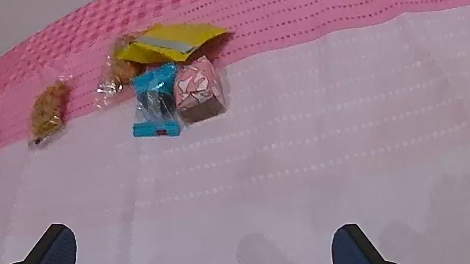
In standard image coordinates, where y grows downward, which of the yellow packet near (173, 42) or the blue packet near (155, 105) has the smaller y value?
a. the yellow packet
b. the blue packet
a. the yellow packet
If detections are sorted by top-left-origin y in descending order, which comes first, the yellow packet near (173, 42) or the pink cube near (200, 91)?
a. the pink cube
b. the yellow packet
a. the pink cube
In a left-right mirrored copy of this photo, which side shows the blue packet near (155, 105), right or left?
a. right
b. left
a. right
